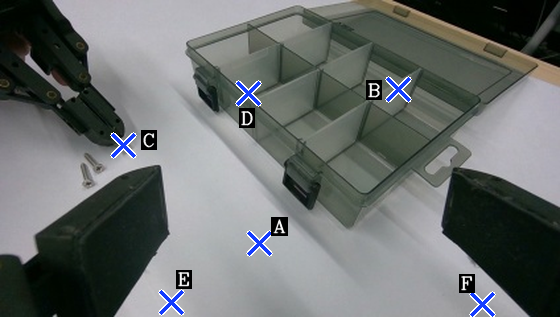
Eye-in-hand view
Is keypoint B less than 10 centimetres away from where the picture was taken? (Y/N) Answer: N
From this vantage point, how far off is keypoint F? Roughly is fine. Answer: 15 centimetres
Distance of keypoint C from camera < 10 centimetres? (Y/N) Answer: N
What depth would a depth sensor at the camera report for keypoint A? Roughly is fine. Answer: 17 centimetres
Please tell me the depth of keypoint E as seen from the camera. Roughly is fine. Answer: 15 centimetres
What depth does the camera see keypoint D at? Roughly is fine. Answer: 25 centimetres
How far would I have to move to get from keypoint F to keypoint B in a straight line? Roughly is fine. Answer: 15 centimetres
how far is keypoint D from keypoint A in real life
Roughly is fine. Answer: 14 centimetres
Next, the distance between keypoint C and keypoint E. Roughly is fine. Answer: 12 centimetres
